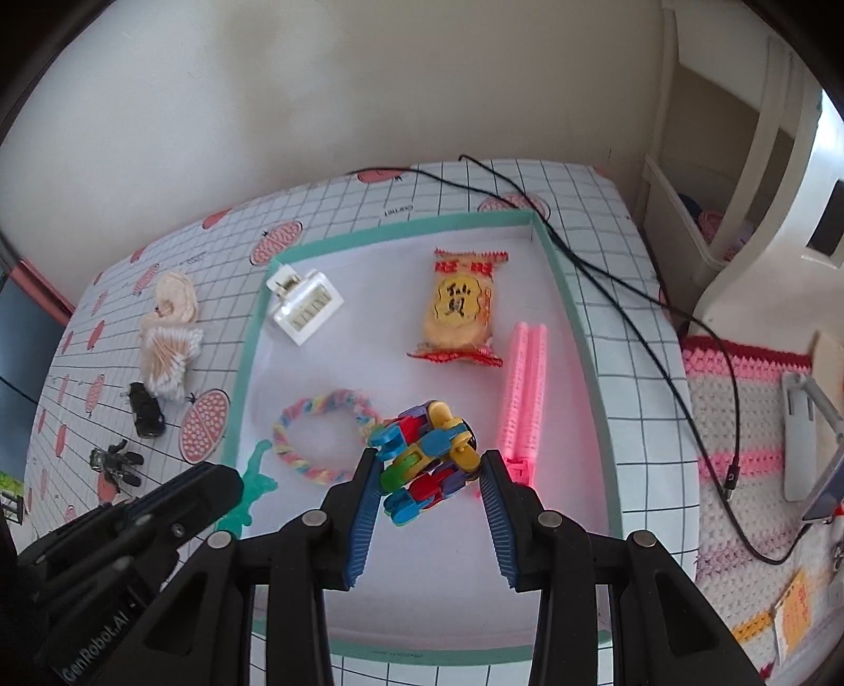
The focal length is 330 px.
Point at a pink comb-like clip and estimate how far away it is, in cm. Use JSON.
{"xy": [523, 391], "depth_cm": 17.1}
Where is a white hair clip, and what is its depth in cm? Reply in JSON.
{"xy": [304, 306], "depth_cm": 22.3}
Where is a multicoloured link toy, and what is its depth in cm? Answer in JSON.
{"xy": [428, 454], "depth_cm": 11.0}
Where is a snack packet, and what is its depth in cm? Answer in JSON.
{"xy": [459, 317], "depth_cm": 19.3}
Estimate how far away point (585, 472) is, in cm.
16.3
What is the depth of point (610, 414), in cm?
17.9
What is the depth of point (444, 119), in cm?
33.2
